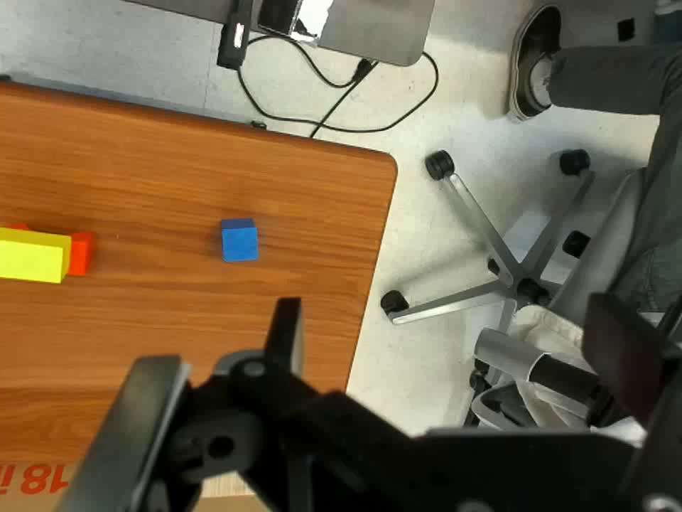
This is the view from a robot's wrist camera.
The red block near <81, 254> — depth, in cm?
42.5cm
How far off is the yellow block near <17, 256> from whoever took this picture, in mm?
379mm
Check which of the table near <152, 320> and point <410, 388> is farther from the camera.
point <410, 388>
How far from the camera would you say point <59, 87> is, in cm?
103.5cm
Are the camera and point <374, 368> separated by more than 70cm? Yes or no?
yes
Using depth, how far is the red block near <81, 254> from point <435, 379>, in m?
1.160m
